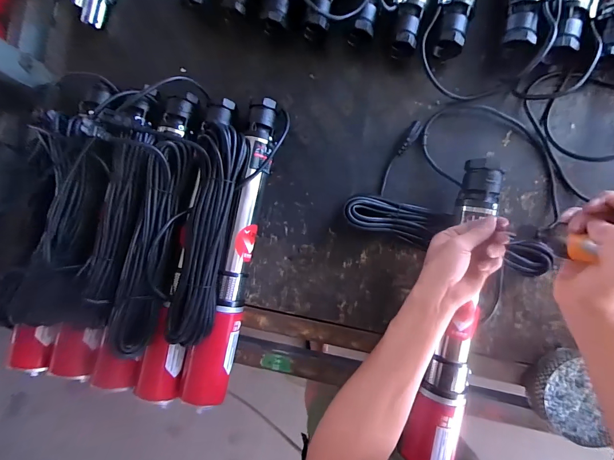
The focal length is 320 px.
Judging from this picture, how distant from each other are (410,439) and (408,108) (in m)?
0.56

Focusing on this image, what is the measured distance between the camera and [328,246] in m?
0.59

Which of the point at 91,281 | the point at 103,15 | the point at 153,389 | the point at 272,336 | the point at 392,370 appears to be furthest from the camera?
the point at 272,336

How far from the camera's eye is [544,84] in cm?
57.3

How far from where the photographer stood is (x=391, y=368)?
1.250 feet

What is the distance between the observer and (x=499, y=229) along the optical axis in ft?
1.32

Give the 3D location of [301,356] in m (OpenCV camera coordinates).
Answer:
(-0.010, 0.229, 0.584)

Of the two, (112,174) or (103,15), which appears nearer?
(112,174)

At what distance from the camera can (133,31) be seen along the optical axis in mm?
654

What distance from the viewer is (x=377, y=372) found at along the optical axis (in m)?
0.38

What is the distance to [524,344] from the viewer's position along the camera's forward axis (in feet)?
1.77

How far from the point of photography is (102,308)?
47.8 cm

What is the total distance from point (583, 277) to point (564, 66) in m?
0.45

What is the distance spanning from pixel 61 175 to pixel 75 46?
36.5cm

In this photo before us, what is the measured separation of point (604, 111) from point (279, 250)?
2.046 feet

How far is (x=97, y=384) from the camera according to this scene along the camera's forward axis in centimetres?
55.4

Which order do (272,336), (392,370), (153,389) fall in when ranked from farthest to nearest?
(272,336) > (153,389) > (392,370)

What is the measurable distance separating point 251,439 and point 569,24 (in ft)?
5.46

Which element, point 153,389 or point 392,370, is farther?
point 153,389

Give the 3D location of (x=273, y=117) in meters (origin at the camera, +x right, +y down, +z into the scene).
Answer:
(-0.060, -0.200, 0.571)

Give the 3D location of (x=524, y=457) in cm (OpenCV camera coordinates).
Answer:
(79.4, 82.9, 117.2)

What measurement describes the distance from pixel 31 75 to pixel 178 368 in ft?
2.02
